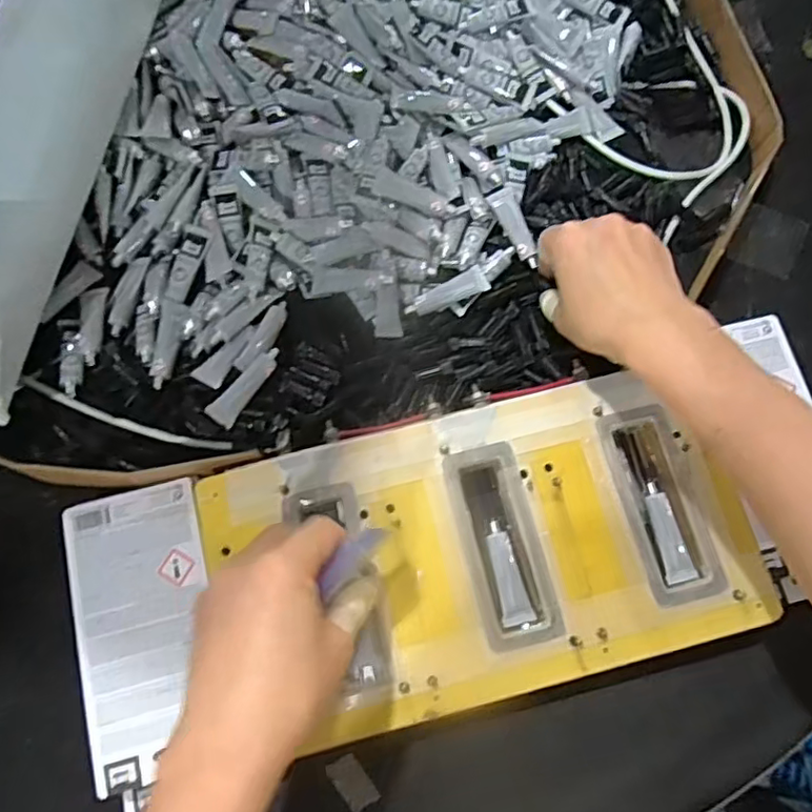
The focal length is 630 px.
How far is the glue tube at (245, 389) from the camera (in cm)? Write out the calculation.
Edge pixels: (274, 348), (214, 422)
Physical size ≈ 6.1 cm
Size in the image = √((274 - 214)² + (422 - 348)²) = 95 px
Distance from the camera = focal length × physical size / size in the image = 630 × 6.1 / 95 = 40.5 cm
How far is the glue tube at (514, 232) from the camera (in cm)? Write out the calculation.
Edge pixels: (497, 190), (536, 268)
Physical size ≈ 6.1 cm
Size in the image = √((536 - 497)² + (268 - 190)²) = 87 px
Distance from the camera = focal length × physical size / size in the image = 630 × 6.1 / 87 = 44.2 cm
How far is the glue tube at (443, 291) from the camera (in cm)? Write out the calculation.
Edge pixels: (407, 313), (484, 273)
Physical size ≈ 5.9 cm
Size in the image = √((484 - 407)² + (313 - 273)²) = 87 px
Distance from the camera = focal length × physical size / size in the image = 630 × 5.9 / 87 = 42.7 cm
